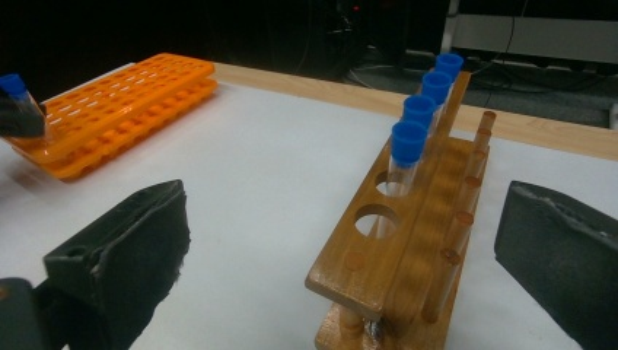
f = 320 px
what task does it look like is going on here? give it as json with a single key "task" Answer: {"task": "moving test tubes between racks"}
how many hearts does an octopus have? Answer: an octopus has three hearts.
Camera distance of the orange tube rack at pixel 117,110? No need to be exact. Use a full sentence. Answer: The orange tube rack at pixel 117,110 appears at a camera distance of 37cm.
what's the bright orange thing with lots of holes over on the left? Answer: it's a plastic rack for holding tubes.
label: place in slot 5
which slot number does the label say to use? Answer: the label says slot 5.
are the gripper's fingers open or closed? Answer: open, nothing between the tips
